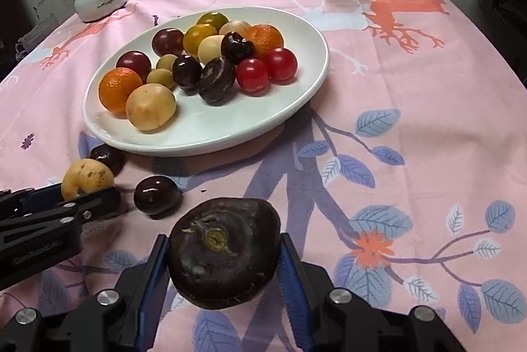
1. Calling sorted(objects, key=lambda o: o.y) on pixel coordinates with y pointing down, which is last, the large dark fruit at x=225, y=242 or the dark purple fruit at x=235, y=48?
the large dark fruit
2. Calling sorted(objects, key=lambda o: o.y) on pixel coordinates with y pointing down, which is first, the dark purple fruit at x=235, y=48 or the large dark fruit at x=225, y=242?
the dark purple fruit
